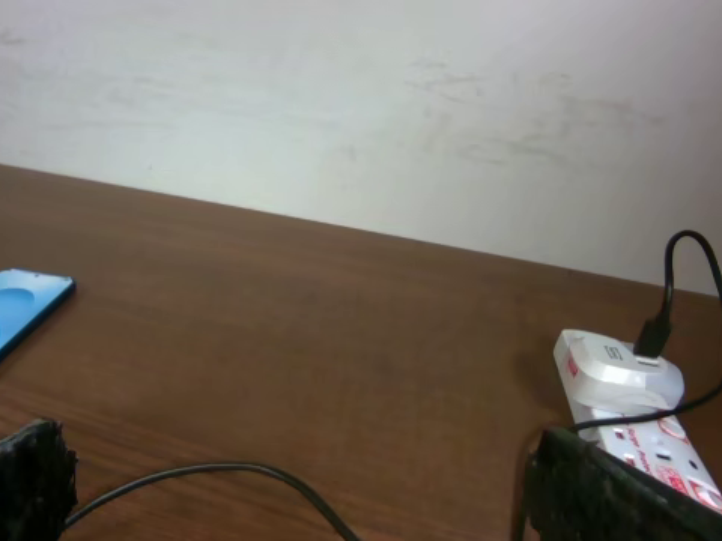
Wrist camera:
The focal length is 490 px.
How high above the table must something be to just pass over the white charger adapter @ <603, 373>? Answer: 0.061 meters
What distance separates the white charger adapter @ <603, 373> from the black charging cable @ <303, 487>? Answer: 0.216 meters
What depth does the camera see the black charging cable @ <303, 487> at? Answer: 0.288 meters
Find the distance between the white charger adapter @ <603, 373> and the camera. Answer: 0.328 meters
